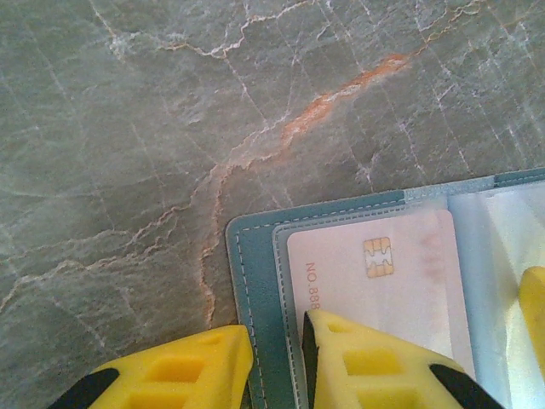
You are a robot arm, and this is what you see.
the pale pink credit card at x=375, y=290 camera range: 10.1 cm
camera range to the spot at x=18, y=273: 7.8 cm
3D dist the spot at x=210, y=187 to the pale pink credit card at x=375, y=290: 5.8 cm
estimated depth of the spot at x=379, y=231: 10.3 cm
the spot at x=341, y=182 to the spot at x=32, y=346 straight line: 9.2 cm
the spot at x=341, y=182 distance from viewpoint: 10.5 cm
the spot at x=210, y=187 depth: 9.2 cm
